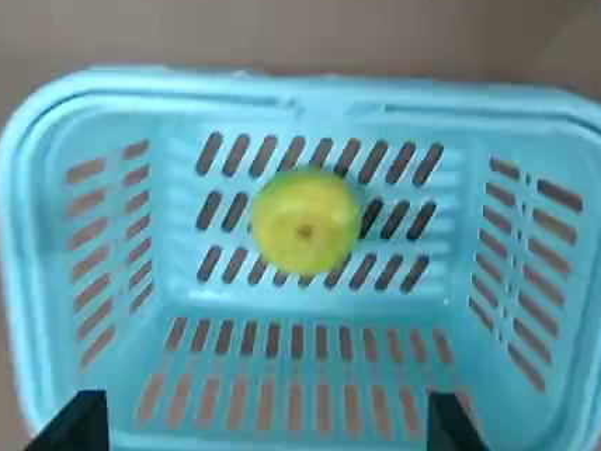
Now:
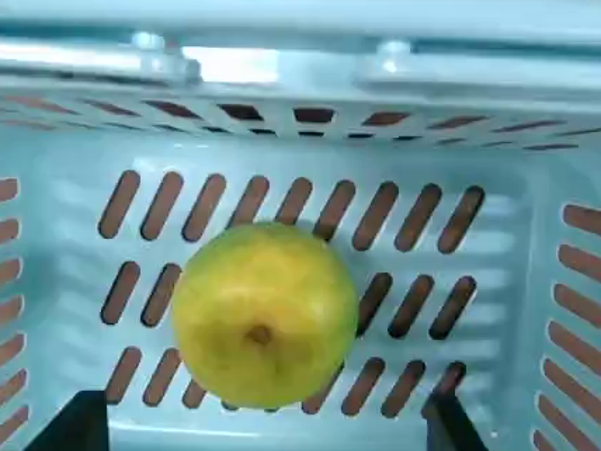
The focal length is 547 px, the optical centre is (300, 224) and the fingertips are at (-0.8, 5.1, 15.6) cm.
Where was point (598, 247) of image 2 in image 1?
[503, 183]
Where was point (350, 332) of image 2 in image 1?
[356, 235]
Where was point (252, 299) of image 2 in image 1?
[300, 212]
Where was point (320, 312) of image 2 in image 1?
[339, 221]
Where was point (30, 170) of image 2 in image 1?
[156, 133]
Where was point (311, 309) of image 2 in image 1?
[334, 219]
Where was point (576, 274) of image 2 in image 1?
[493, 199]
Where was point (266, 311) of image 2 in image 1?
[309, 219]
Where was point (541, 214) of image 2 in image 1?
[477, 161]
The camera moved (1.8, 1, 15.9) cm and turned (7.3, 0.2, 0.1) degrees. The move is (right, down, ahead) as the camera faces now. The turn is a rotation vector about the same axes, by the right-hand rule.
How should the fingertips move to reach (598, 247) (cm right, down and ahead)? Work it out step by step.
Same point in image 1: (503, 183)
Lens distortion: small
Corrected for the turn = (503, 183) rotated by (-7.3, -0.2, -0.1) degrees = (501, 252)
Shift in x = 501 − 598 = -97 px
Pixels from centre = 501 − 300 = 201 px
Depth = (focal length × move right − pixels from centre × move ahead) / shift = (547 × 1.8 − 201 × 15.9) / (-97) = (984.6 − 3195.9) / (-97) = -2211.3 / (-97) = 22.8 cm
Right of the camera = (x − centre x) × depth / focal length = (598 − 300) × 22.8 / 547 = 12.4 cm
Down from the camera = (y − centre y) × depth / focal length = (247 − 224) × 22.8 / 547 = 1.0 cm
Offset = (right, down, depth) − fingertips = (12.4, 1.0, 22.8) − (-0.8, 5.1, 15.6) = (13.2, -4.1, 7.2) cm
If I closed now, would that point be between the fingertips? no
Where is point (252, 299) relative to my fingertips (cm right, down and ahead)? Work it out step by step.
Same point in image 1: (300, 212)
Lens distortion: small
Corrected for the turn = (300, 212) rotated by (-7.3, -0.2, -0.1) degrees = (298, 282)
Shift in x = 298 − 252 = 46 px
Pixels from centre = 298 − 300 = -2 px
Depth = (focal length × move right − pixels from centre × move ahead) / shift = (547 × 1.8 − (-2) × 15.9) / 46 = (984.6 − (-31.8)) / 46 = 1016.4 / 46 = 22.1 cm
Right of the camera = (x − centre x) × depth / focal length = (252 − 300) × 22.1 / 547 = -1.9 cm
Down from the camera = (y − centre y) × depth / focal length = (299 − 224) × 22.1 / 547 = 3.0 cm
Offset = (right, down, depth) − fingertips = (-1.9, 3.0, 22.1) − (-0.8, 5.1, 15.6) = (-1.1, -2.1, 6.5) cm
If I closed now, would that point be between the fingertips? no
